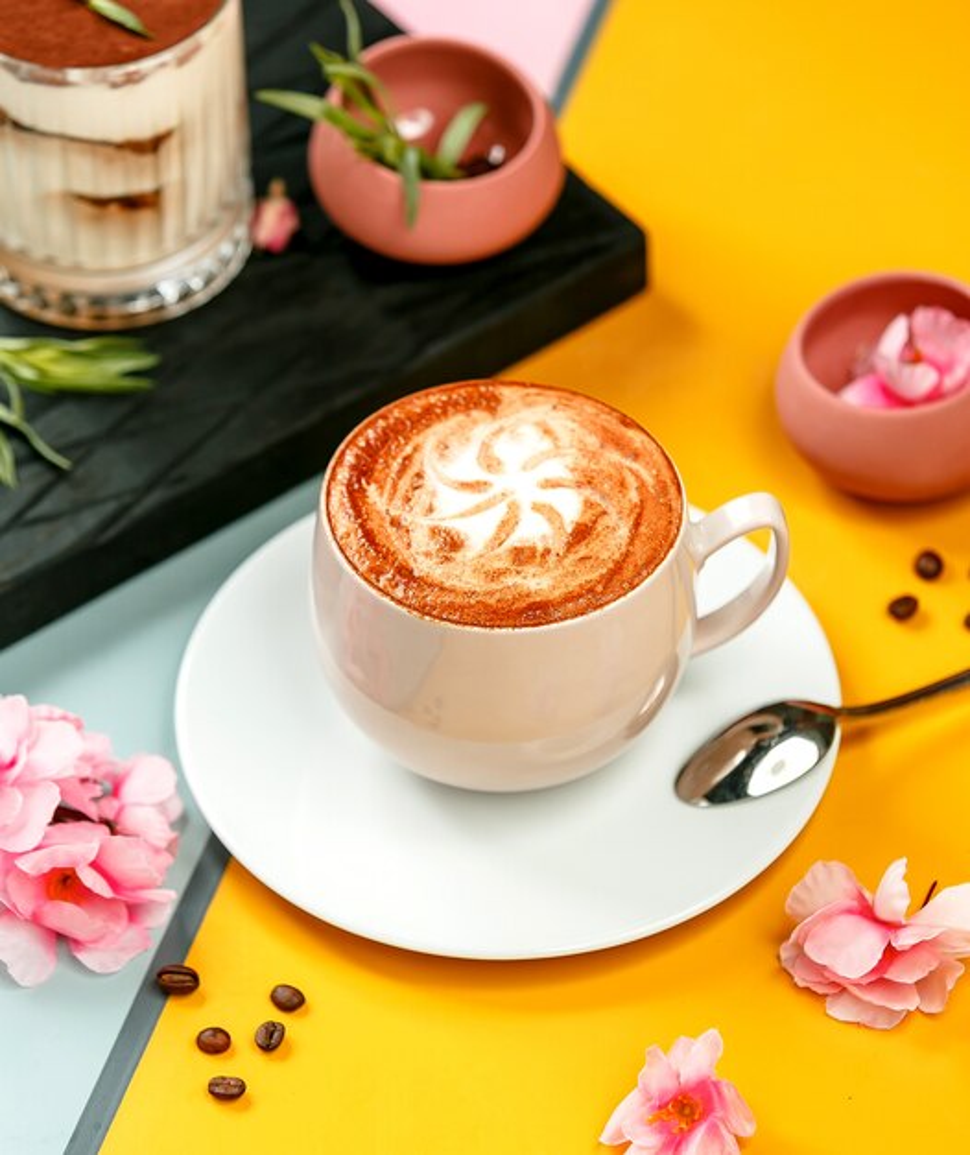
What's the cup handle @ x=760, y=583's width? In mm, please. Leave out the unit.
23

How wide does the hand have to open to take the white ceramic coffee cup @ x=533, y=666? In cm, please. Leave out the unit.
10

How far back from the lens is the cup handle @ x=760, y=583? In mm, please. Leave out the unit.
702

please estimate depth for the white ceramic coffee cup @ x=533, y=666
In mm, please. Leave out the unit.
657

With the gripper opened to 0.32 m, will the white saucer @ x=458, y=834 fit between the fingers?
yes

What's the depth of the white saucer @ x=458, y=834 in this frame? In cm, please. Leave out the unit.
70

